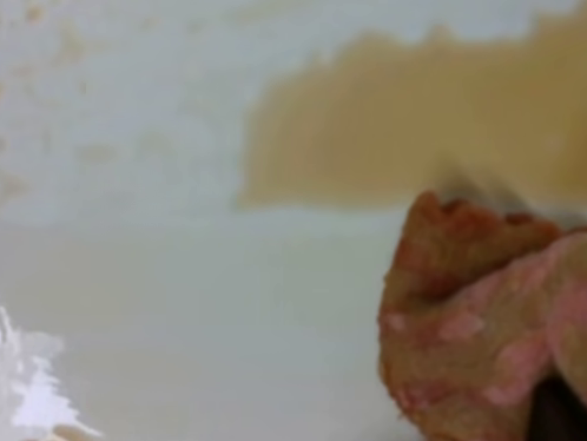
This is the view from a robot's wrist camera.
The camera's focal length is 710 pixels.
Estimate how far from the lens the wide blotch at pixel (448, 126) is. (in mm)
Roughly 133 millimetres from the viewpoint.
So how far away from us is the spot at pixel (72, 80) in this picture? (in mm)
Depth: 146 millimetres.
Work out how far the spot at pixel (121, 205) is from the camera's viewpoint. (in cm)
Roughly 14.6 centimetres from the viewpoint.
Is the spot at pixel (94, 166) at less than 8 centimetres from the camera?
no
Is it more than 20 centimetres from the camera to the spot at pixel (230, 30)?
no
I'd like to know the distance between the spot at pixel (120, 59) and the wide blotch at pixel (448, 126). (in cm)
The distance is about 6.5 centimetres.
